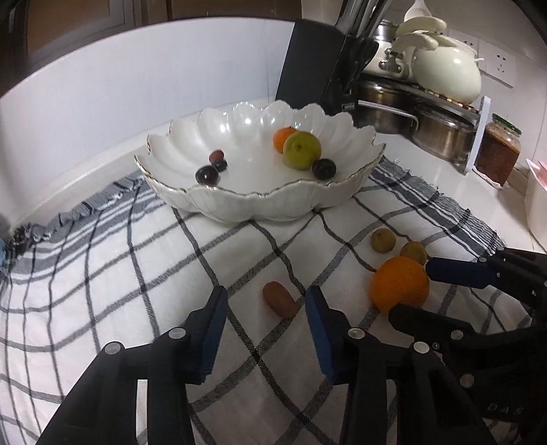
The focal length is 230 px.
Q: Check if the surface at <297, 177> is closer to camera than the surface at <401, 363>.
A: Nope.
Q: In this picture, how far from the camera is the surface at <174, 331>?
A: 7.2 centimetres.
Q: Please tell me the depth of the surface at <156, 328> as seen from the camera.
A: 14.0 centimetres.
Q: How far off is the surface at <335, 219> from whoever took this picture?
A: 22.5 centimetres.
Q: How far does the surface at <297, 177> sit from the surface at <174, 331>?
A: 23.2 centimetres.
Q: I want the one farther from the camera, the surface at <107, 245> or the surface at <416, 160>.
A: The surface at <416, 160>.
